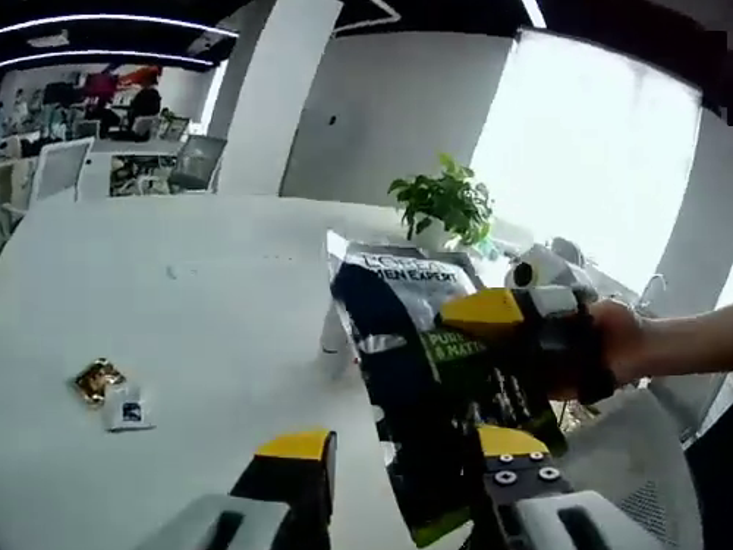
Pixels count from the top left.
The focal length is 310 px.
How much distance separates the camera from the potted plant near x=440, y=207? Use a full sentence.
The range from the camera to the potted plant near x=440, y=207 is 1035 mm.
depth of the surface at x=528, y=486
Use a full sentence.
The photo places the surface at x=528, y=486 at a depth of 60 mm.
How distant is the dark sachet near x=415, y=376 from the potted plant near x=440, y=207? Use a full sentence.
As the crow flies, the potted plant near x=440, y=207 to the dark sachet near x=415, y=376 is 968 mm.
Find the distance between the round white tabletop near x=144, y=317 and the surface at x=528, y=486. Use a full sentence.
The segment joining the round white tabletop near x=144, y=317 and the surface at x=528, y=486 has a length of 479 mm.
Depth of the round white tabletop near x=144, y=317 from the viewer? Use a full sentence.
From where the picture was taken, the round white tabletop near x=144, y=317 is about 365 mm away.
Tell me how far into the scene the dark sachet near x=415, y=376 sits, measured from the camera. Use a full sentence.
The range from the camera to the dark sachet near x=415, y=376 is 138 mm.
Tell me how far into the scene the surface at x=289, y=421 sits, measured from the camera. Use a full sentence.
Measured from the camera, the surface at x=289, y=421 is 305 mm away.
